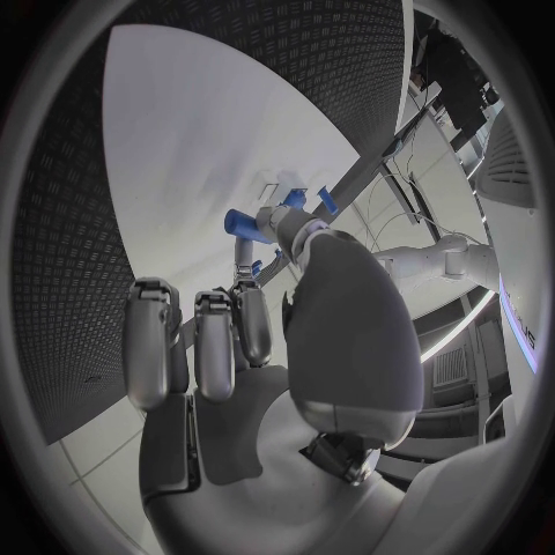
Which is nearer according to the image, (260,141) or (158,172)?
(158,172)

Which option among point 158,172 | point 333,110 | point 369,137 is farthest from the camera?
point 369,137

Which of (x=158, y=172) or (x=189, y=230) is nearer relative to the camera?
(x=158, y=172)

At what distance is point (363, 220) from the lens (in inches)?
54.48

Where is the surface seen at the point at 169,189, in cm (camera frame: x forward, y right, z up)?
(7.6, -6.3, 4.3)

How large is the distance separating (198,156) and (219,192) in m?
0.037

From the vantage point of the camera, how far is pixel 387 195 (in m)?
1.151

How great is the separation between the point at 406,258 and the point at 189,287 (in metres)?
0.486

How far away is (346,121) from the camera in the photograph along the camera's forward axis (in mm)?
141

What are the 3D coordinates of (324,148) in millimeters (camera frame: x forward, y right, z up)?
(158, 61, 124)

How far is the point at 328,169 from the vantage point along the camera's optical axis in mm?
216

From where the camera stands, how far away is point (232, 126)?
2.91 inches

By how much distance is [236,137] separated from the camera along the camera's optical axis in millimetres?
82

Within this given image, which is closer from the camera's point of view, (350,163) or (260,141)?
(260,141)

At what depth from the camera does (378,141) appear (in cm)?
28.1

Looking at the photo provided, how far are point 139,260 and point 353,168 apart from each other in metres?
0.440

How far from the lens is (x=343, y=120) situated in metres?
0.137

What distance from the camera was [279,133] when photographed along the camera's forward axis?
10.1cm

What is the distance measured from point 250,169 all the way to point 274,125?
0.035m

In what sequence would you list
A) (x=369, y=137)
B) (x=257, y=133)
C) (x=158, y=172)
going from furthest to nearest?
(x=369, y=137) → (x=257, y=133) → (x=158, y=172)

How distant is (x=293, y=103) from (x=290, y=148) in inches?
1.63

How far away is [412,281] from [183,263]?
19.50 inches

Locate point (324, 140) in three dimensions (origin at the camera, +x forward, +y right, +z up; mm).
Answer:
(144, 57, 123)
